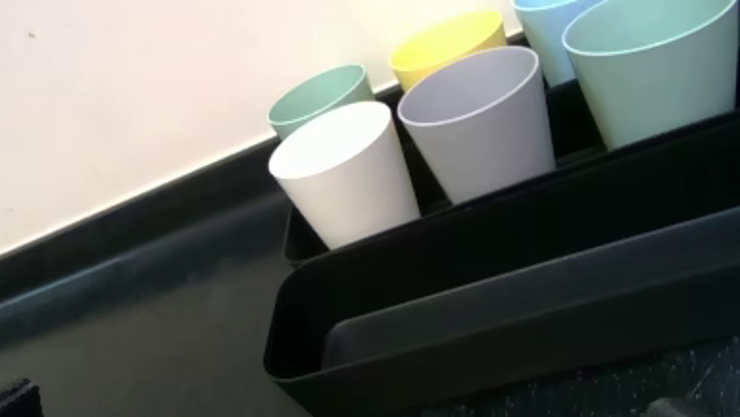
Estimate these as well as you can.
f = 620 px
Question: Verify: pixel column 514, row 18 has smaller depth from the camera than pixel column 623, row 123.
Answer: no

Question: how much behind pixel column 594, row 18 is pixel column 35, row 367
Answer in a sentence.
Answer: The front-to-back separation from pixel column 594, row 18 back to pixel column 35, row 367 is 4.9 in.

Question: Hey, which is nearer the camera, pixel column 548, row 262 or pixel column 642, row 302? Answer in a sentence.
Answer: Between pixel column 548, row 262 and pixel column 642, row 302, the one closer to the camera is pixel column 642, row 302.

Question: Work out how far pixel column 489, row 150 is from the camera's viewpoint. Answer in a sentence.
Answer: Measured from the camera, pixel column 489, row 150 is 12.5 in away.

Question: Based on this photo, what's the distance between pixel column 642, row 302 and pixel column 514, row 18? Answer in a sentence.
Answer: Taking depth into account, pixel column 642, row 302 and pixel column 514, row 18 are 10.6 in apart.

